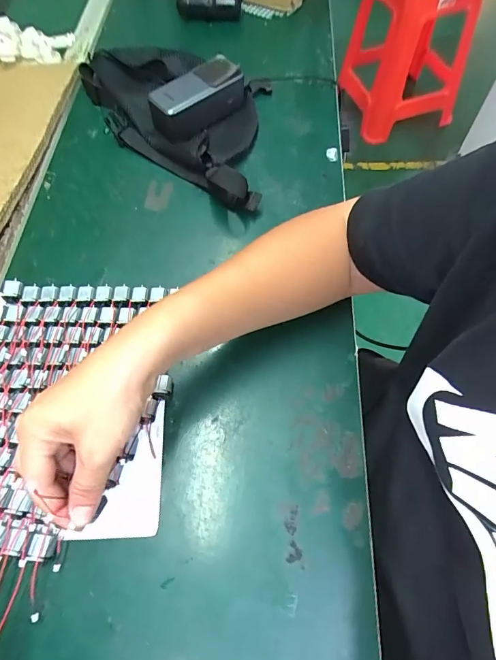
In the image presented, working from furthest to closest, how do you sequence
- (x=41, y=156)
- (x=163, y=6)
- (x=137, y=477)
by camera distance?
(x=163, y=6) → (x=41, y=156) → (x=137, y=477)

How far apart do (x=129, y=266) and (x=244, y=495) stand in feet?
0.925

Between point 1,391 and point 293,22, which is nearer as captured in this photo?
point 1,391

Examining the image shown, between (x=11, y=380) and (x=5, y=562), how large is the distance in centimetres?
15.5

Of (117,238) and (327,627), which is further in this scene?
(117,238)

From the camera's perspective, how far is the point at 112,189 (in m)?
0.492

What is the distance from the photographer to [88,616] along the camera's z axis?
0.303 m

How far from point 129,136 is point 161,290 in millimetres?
253

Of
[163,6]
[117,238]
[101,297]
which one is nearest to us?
[101,297]

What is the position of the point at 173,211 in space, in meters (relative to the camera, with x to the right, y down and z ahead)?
(-0.093, -0.147, 0.478)

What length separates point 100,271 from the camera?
1.469 ft

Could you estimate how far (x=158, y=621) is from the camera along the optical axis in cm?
30.5

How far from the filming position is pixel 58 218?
47.1cm

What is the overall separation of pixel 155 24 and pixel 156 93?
55.1 cm

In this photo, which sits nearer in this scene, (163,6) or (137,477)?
(137,477)

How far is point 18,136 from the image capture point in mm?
519

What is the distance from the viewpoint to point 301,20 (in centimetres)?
66.4

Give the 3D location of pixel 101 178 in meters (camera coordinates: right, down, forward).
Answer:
(-0.189, -0.196, 0.499)

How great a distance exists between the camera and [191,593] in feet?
1.023

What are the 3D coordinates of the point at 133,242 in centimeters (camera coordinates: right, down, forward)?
(-13.8, -10.5, 46.2)

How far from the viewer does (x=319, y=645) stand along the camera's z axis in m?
0.295

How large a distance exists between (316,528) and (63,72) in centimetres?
70.3

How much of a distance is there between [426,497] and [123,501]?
0.838 ft
